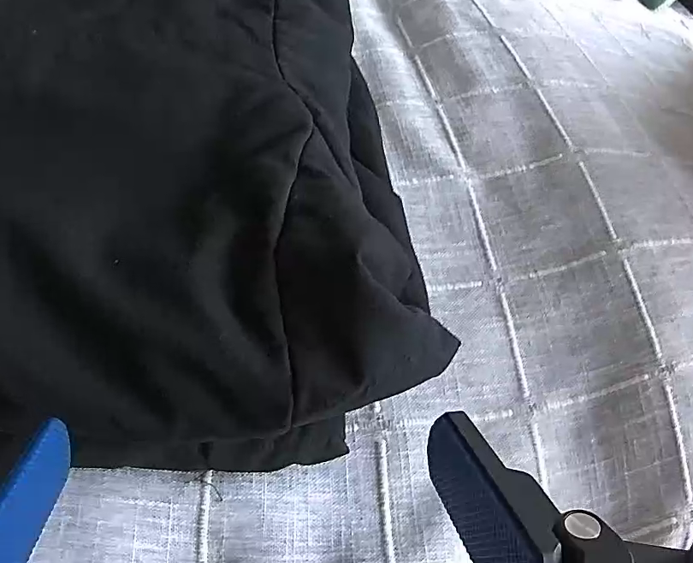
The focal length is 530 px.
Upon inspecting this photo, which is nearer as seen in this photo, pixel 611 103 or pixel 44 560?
pixel 44 560

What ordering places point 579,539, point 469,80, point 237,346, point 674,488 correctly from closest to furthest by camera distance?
1. point 579,539
2. point 237,346
3. point 674,488
4. point 469,80

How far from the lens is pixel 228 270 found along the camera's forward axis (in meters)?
0.16

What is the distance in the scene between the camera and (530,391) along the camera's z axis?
22.7 cm

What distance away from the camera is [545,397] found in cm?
22.5

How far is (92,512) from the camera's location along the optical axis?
6.89 inches

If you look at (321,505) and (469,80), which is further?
(469,80)

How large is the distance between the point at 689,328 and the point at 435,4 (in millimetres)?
307

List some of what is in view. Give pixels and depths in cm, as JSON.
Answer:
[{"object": "black garment", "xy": [74, 207], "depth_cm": 15.6}]

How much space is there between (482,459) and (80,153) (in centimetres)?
16.2

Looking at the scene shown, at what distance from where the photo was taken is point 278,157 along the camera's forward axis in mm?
181

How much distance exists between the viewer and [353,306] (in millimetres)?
159

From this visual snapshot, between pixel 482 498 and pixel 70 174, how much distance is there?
0.16 metres

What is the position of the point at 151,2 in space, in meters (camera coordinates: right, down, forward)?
(-0.089, -0.135, 0.215)

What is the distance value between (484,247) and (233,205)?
145mm

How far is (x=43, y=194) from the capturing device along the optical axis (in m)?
0.15

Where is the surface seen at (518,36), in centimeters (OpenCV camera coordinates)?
(14.3, -18.9, 37.0)

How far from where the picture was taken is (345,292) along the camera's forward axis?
0.16 meters
